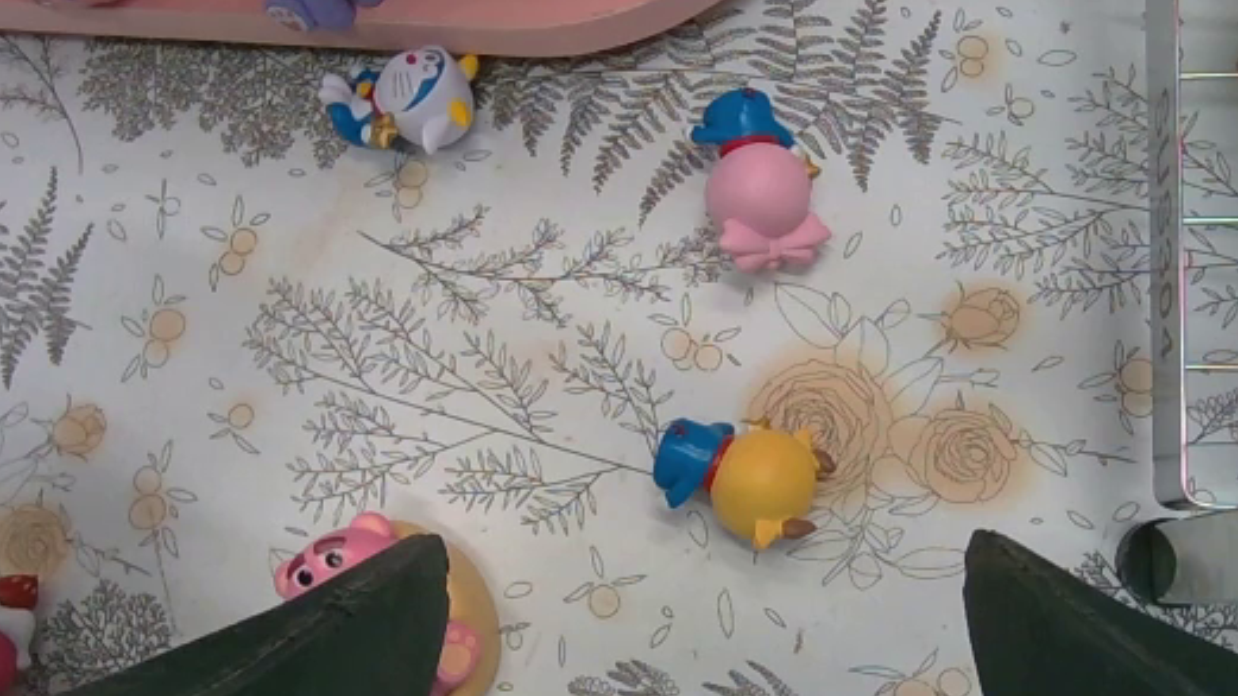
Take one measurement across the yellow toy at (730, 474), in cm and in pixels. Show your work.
Real span ≈ 4.2 cm
Edges: (659, 452), (811, 499)
Span in pixels = √((811 − 659)² + (499 − 452)²) = 159 px
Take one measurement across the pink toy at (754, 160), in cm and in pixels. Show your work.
Real span ≈ 5.2 cm
Edges: (739, 89), (778, 265)
Span in pixels = √((778 − 739)² + (265 − 89)²) = 180 px
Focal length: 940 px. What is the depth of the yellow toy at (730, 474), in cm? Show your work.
Depth = focal length × real span ÷ span in pixels = 940 × 4.2 ÷ 159 = 24.8 cm
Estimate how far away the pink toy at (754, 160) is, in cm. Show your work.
Depth = focal length × real span ÷ span in pixels = 940 × 5.2 ÷ 180 = 27.2 cm
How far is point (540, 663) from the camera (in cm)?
26.4
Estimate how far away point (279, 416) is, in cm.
29.0
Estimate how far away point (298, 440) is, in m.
0.29
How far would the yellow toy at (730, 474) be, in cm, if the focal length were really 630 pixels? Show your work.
Depth = focal length × real span ÷ span in pixels = 630 × 4.2 ÷ 159 = 16.6 cm
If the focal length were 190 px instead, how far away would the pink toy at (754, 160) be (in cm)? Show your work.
Depth = focal length × real span ÷ span in pixels = 190 × 5.2 ÷ 180 = 5.5 cm
